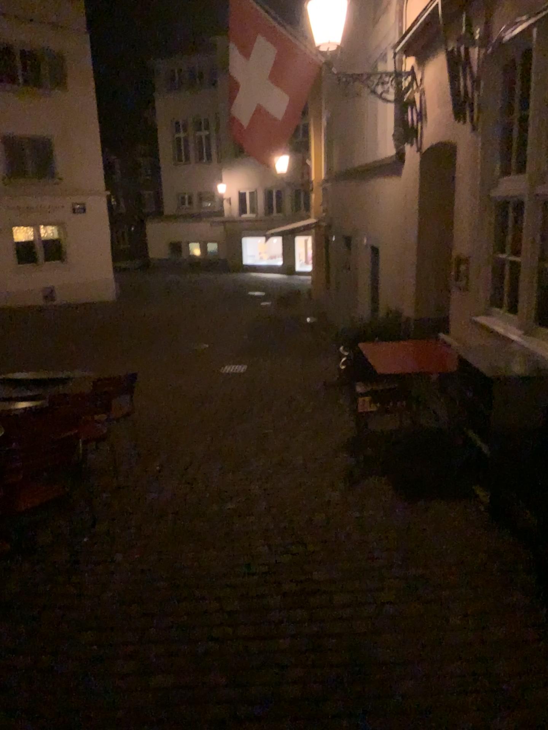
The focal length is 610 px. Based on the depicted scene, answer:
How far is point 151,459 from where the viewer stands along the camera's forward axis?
488 cm

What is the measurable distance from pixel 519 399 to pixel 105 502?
2729 millimetres

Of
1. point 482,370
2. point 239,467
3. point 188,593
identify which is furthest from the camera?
point 239,467

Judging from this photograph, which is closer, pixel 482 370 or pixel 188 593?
pixel 188 593

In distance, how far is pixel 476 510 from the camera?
3.76 m

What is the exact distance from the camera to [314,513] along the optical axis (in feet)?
12.7

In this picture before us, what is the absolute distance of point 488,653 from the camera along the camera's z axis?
2.38 m

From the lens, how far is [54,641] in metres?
2.58

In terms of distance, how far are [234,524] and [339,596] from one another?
1.03 meters

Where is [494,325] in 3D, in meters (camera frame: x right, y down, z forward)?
(1.67, -0.24, 4.60)

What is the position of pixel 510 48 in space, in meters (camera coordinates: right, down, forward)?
(1.57, -2.03, 4.01)

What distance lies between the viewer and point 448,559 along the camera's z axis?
317 cm

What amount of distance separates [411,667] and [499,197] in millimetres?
3368

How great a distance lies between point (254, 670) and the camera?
2.34 meters

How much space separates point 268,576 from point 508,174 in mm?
3213

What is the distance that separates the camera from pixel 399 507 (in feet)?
12.7

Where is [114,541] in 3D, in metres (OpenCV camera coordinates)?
(-0.92, 1.08, 3.55)

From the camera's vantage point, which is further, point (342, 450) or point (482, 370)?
point (342, 450)

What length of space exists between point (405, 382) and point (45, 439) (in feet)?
8.42

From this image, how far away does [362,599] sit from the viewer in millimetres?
2834

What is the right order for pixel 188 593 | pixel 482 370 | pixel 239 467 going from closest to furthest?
pixel 188 593 → pixel 482 370 → pixel 239 467

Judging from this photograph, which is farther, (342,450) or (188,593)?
(342,450)

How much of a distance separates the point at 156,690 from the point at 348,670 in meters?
0.72
